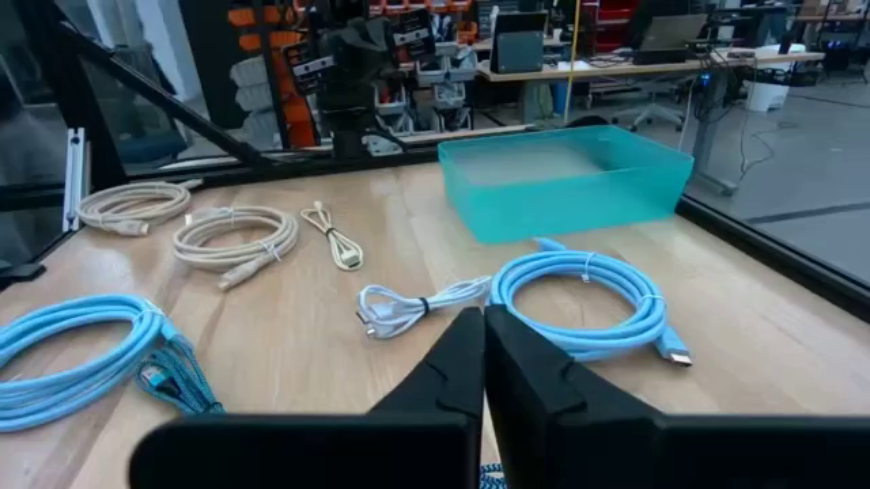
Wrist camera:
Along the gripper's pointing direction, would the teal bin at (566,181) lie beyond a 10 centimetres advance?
Yes
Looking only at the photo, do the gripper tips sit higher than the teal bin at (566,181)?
No.
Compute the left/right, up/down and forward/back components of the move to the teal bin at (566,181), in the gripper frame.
Go 4.7 inches right, 1.5 inches down and 13.5 inches forward.
